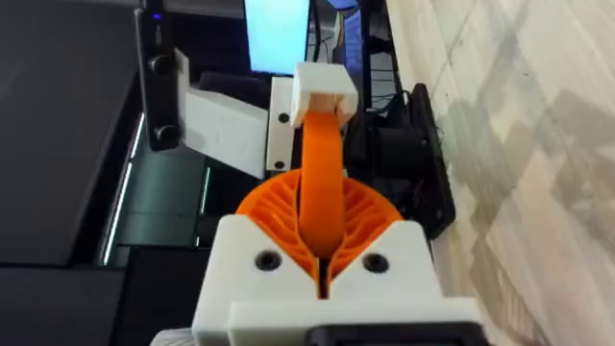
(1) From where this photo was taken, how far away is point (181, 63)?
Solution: 0.30 m
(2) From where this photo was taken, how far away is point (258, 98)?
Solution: 0.33 m
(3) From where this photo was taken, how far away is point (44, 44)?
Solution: 3.04 m
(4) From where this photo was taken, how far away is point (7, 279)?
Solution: 2.25 m
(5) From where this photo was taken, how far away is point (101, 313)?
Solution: 2.22 m
